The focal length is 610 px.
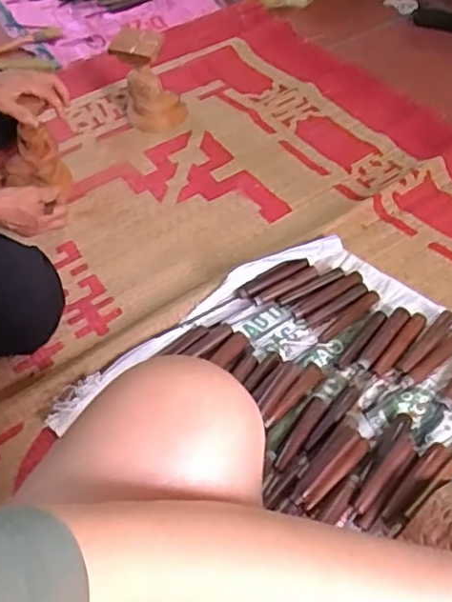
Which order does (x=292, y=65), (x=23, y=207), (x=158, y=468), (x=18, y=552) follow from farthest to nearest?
1. (x=292, y=65)
2. (x=23, y=207)
3. (x=158, y=468)
4. (x=18, y=552)

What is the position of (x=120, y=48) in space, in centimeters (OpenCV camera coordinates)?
(-17.9, -43.0, 101.4)

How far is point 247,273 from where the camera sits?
0.865m

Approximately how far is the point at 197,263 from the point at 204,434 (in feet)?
1.949

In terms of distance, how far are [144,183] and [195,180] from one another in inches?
3.44

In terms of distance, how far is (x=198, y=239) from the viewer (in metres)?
0.952

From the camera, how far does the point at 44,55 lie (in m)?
1.318

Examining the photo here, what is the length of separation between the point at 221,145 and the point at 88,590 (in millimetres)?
945

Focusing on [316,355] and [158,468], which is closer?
[158,468]

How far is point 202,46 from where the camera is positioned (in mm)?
1303

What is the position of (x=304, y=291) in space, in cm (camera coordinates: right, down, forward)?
(11.1, -1.3, 86.4)

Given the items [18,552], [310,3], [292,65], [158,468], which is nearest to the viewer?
[18,552]

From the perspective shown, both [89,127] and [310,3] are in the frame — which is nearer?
[89,127]

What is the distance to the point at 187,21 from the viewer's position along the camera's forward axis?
1.364 meters

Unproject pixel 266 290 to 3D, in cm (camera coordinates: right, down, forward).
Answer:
(5.8, -1.5, 86.8)

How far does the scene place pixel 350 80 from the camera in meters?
1.257

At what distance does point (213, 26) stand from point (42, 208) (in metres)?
0.721

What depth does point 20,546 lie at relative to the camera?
0.239 m

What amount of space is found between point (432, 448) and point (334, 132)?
2.079 ft

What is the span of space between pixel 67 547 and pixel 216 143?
3.079 feet

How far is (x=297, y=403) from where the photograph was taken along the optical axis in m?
0.761

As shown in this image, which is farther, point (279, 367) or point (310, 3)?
point (310, 3)

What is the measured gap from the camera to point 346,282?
0.867 meters
